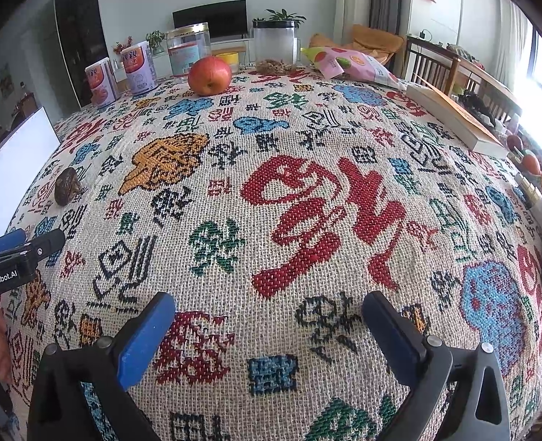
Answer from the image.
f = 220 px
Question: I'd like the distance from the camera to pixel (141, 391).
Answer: ~7.6 centimetres

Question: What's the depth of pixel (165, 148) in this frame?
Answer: ~20.6 centimetres

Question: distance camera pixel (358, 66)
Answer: ~32.5 centimetres

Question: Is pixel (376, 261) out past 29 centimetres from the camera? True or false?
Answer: false

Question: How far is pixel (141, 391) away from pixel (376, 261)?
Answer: ~15.5 centimetres

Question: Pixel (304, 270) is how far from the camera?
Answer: ~12.2 centimetres

